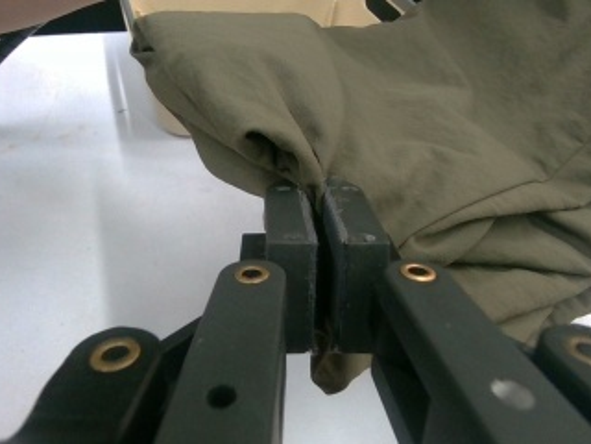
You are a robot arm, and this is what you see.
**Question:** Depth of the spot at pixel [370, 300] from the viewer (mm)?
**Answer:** 85mm

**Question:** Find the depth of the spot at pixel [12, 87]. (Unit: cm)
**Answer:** 37.3cm

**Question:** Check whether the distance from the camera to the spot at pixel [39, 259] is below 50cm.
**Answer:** yes

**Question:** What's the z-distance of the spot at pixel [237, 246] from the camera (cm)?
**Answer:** 28.9cm

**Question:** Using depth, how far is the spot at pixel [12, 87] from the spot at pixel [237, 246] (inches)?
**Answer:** 11.3in

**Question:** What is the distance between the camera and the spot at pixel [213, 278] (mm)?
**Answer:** 270mm

